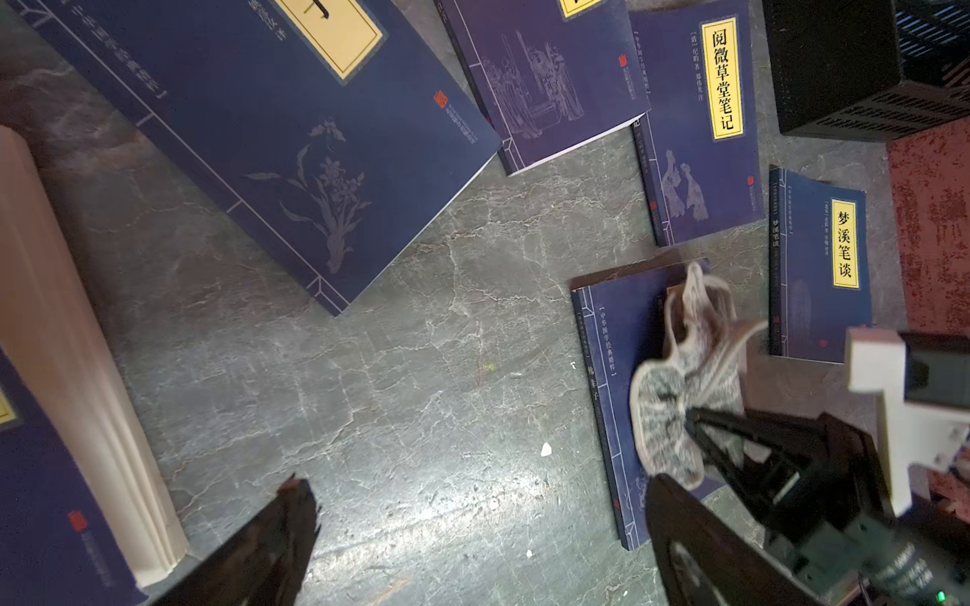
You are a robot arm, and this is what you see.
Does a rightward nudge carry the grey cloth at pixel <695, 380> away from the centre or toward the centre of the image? away from the centre
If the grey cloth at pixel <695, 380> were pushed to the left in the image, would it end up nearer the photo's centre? yes
